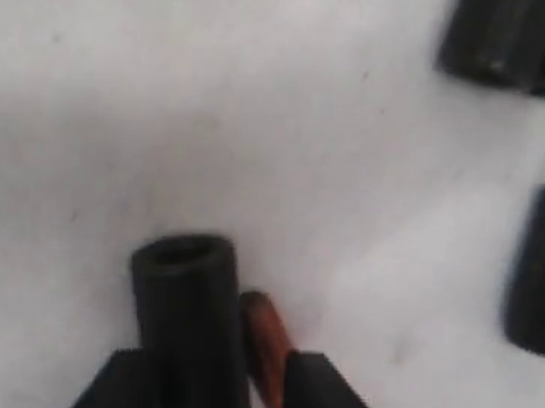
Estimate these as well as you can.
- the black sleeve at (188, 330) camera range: 11 cm
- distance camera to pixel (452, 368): 17 cm
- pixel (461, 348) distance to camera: 17 cm
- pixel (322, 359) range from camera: 11 cm
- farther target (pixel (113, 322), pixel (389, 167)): Pixel (389, 167)
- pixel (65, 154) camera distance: 12 cm
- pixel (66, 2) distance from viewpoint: 12 cm
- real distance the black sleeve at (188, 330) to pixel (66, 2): 5 cm
